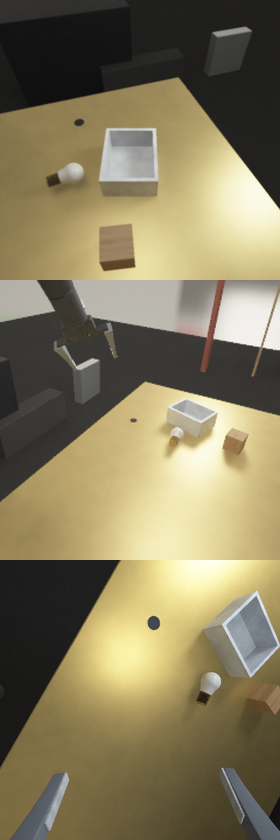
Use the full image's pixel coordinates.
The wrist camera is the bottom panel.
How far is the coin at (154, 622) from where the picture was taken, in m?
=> Maybe 0.380 m.
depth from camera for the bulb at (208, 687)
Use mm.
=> Approximately 411 mm.
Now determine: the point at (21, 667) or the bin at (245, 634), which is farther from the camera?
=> The point at (21, 667) is farther.
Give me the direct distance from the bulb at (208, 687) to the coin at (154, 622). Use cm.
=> roughly 17.1 cm
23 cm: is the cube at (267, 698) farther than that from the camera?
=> yes
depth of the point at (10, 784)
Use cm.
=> I'd estimate 34.4 cm.
